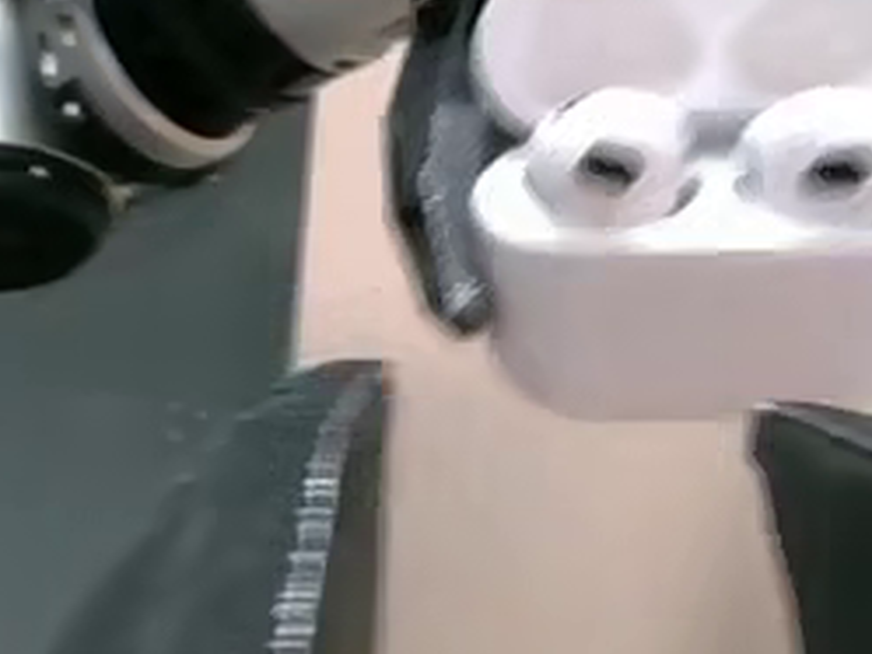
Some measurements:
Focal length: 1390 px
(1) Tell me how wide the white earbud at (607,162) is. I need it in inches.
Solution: 0.6in
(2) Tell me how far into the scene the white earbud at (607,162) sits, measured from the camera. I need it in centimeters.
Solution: 13.8cm
